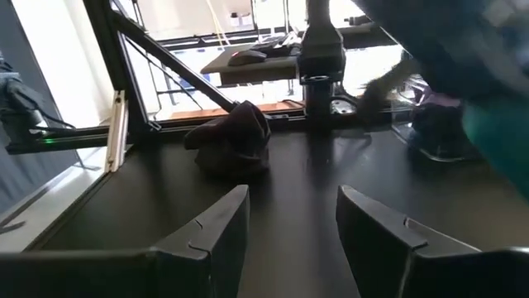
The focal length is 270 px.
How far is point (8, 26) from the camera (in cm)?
168.0
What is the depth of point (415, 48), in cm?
19.0
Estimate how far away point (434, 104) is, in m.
0.362
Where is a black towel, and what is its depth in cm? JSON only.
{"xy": [228, 139], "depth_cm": 36.9}
